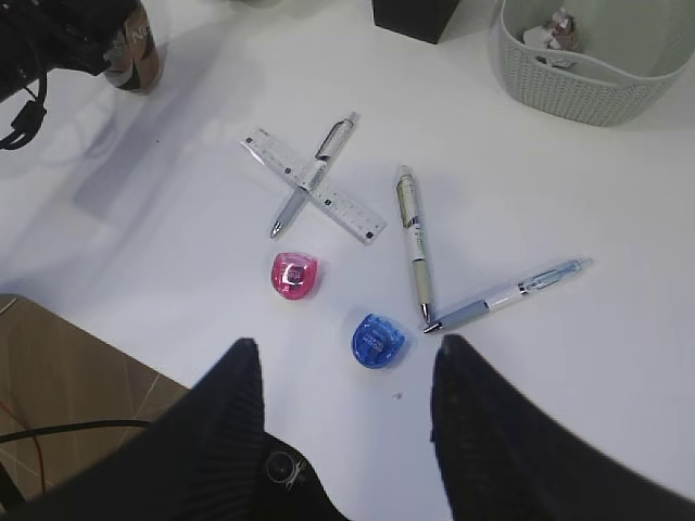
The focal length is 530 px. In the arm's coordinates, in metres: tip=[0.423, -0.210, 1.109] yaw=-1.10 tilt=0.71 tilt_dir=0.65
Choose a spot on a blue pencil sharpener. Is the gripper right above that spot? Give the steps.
Blue pencil sharpener: pixel (377, 341)
Spot straight below the gripper: (400, 377)
Offset right in the picture ≈ -0.017 m
Offset up in the picture ≈ 0.029 m
Picture right, in the arm's axes = (cos(yaw), sin(yaw)) = (cos(-1.10), sin(-1.10)) = (0.454, -0.891)
Picture up, in the arm's axes = (-sin(yaw), cos(yaw)) = (0.891, 0.454)
Move = offset right * picture right + offset up * picture up = -0.017 * (0.454, -0.891) + 0.029 * (0.891, 0.454) = (0.018, 0.028) m
Target = tip + move = (0.423, -0.210) + (0.018, 0.028) = (0.441, -0.182) m
Length of the move = sqrt(0.018^2 + 0.028^2) = 0.033 m
Lined up (within 0.02 m)? 0.033 >= 0.02, so no
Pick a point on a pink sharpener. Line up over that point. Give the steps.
Pink sharpener: pixel (293, 276)
Spot straight below the gripper: (400, 377)
Offset right in the picture ≈ -0.088 m
Offset up in the picture ≈ 0.086 m
Picture right, in the arm's axes = (cos(yaw), sin(yaw)) = (cos(-1.10), sin(-1.10)) = (0.454, -0.891)
Picture up, in the arm's axes = (-sin(yaw), cos(yaw)) = (0.891, 0.454)
Move = offset right * picture right + offset up * picture up = -0.088 * (0.454, -0.891) + 0.086 * (0.891, 0.454) = (0.037, 0.117) m
Target = tip + move = (0.423, -0.210) + (0.037, 0.117) = (0.460, -0.093) m
Length of the move = sqrt(0.037^2 + 0.117^2) = 0.123 m
Lined up before moving (within 0.02 m)? 0.123 >= 0.02, so no
